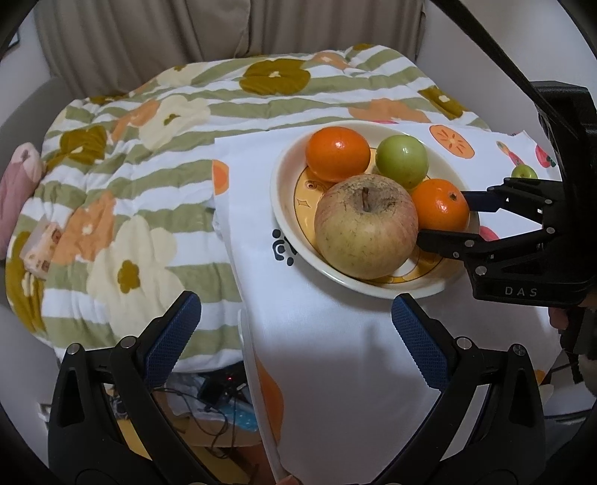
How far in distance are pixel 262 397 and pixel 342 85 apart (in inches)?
32.29

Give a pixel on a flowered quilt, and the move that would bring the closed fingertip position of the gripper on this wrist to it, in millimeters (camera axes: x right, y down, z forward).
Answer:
(130, 179), offset (-461, -170, 375)

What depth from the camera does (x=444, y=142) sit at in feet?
0.919

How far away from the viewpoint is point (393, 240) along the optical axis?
4.79 inches

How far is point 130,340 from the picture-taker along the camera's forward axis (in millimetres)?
62

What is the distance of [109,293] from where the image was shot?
13.23 inches

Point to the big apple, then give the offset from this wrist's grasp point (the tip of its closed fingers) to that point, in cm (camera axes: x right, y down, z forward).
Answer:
[366, 227], offset (3.9, -3.6, -0.6)

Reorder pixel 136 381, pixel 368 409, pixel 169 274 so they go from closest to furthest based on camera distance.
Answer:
pixel 136 381
pixel 368 409
pixel 169 274

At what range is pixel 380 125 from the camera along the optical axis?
9.14 inches

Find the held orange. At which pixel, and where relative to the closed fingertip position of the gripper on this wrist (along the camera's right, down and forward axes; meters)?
[439, 204], offset (0.109, -0.053, 0.020)

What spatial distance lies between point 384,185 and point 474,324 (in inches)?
6.12

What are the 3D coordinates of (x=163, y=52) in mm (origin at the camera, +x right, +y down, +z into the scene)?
(-650, -859, 723)

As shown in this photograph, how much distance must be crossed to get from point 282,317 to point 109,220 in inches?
20.82

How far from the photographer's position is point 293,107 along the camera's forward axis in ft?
2.058

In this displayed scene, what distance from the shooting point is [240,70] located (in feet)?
2.465

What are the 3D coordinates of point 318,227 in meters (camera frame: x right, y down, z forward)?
(0.013, -0.001, 0.145)

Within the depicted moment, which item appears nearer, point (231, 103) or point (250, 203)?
point (250, 203)

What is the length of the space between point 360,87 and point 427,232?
718 millimetres

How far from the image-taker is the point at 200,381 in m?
0.474

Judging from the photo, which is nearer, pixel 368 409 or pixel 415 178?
pixel 368 409
